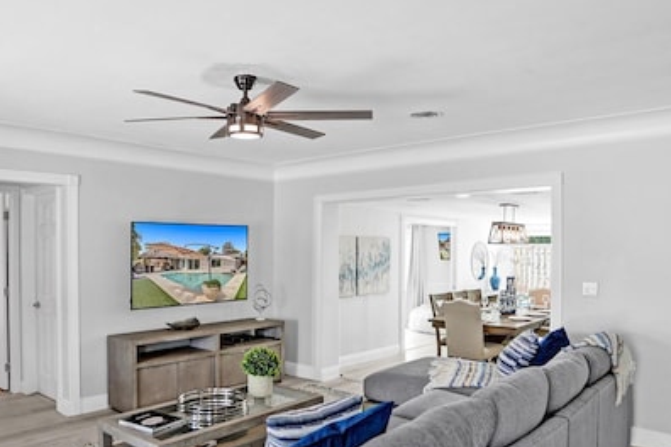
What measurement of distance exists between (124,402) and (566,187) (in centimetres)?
416

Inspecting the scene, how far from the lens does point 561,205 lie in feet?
15.6

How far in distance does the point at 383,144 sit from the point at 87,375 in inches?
136

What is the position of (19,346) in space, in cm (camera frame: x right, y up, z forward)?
(-323, -125, 555)

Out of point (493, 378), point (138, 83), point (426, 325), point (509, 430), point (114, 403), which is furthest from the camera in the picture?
point (426, 325)

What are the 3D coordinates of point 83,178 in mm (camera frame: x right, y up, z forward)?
(-2246, 396, 4986)

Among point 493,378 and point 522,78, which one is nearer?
point 522,78

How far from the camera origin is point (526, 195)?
8098mm

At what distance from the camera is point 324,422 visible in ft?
7.00

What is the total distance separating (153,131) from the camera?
473cm

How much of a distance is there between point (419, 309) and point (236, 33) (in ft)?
26.5

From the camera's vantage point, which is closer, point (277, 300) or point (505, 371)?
point (505, 371)

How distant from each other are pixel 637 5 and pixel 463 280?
8.17m

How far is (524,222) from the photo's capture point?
11.6 metres

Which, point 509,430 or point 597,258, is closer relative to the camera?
point 509,430

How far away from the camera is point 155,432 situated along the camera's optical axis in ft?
10.1

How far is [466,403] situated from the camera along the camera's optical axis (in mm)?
2232

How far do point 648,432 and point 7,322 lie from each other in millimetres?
5844

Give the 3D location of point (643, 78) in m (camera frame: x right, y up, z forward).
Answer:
(1.77, 0.83, 3.50)

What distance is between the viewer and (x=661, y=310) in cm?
429

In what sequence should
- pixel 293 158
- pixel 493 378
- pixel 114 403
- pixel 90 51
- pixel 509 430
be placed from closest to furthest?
pixel 509 430, pixel 90 51, pixel 493 378, pixel 114 403, pixel 293 158

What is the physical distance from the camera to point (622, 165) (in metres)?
4.51

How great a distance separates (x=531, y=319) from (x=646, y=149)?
9.64 ft
